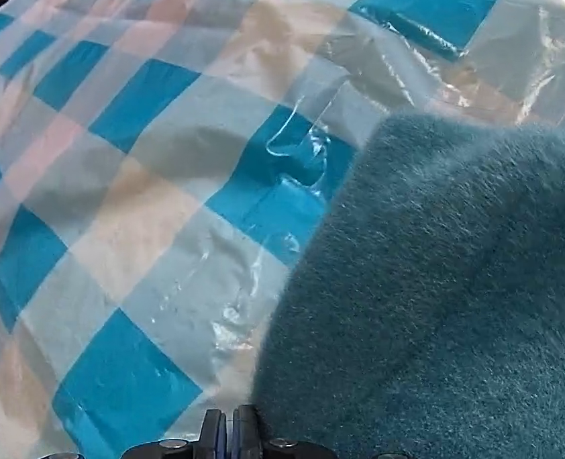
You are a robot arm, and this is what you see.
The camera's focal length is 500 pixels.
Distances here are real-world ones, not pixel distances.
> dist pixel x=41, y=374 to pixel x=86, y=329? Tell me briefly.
roughly 0.035 m
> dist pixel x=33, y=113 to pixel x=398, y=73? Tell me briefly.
roughly 0.249 m
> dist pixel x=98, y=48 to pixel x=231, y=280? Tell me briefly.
roughly 0.223 m
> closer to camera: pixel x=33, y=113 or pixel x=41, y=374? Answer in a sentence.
Pixel x=41, y=374 is in front.
